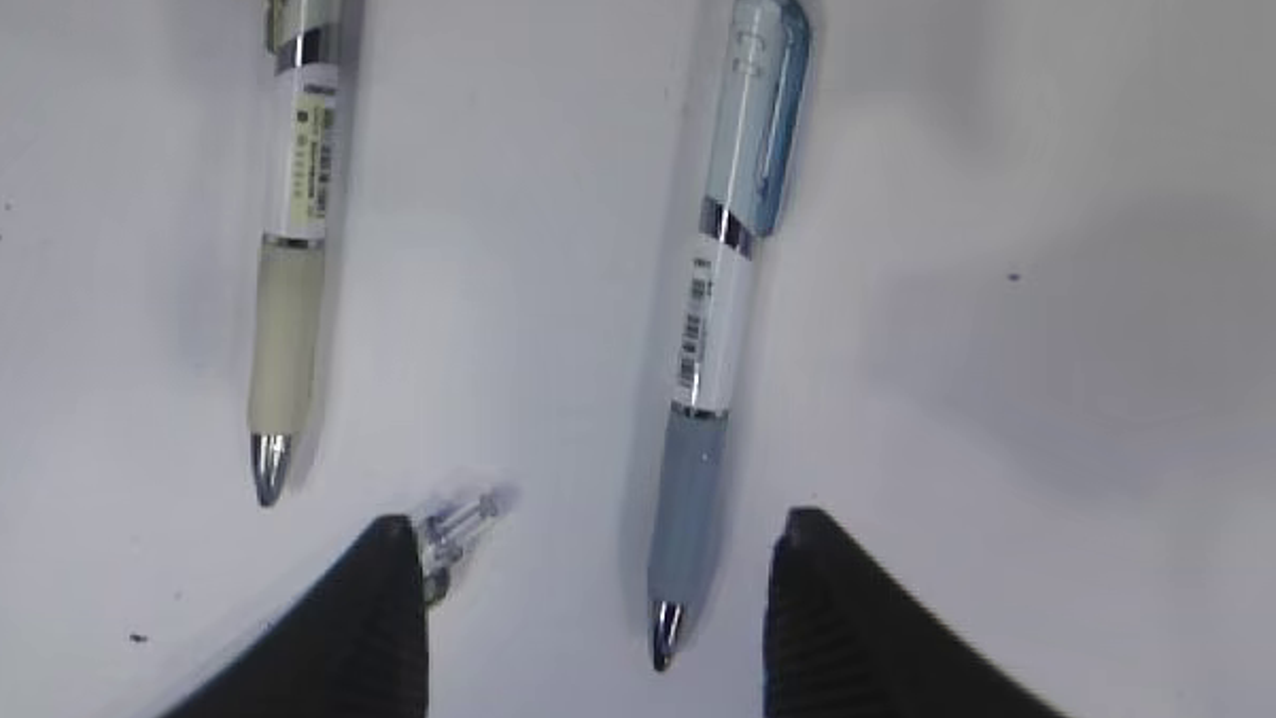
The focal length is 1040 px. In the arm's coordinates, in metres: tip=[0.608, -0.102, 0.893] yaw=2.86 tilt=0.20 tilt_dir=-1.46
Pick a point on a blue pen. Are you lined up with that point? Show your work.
Blue pen: pixel (720, 289)
Going straight down, the gripper lands at: (617, 338)
Gap right in the image ≈ 0.019 m
Gap up in the image ≈ 0.012 m
Image right, in the arm's axes = (cos(yaw), sin(yaw)) = (cos(2.86), sin(2.86)) = (-0.961, 0.278)
Image up, in the arm's axes = (-sin(yaw), cos(yaw)) = (-0.278, -0.961)
Move = gap right * image right + gap up * image up = 0.019 * (-0.961, 0.278) + 0.012 * (-0.278, -0.961) = (-0.022, -0.006) m
New position = tip + move = (0.608, -0.102) + (-0.022, -0.006) = (0.586, -0.108) m
Distance to move = sqrt((-0.022)^2 + (-0.006)^2) = 0.023 m
Lined up (within 0.02 m)? 0.023 >= 0.02, so no
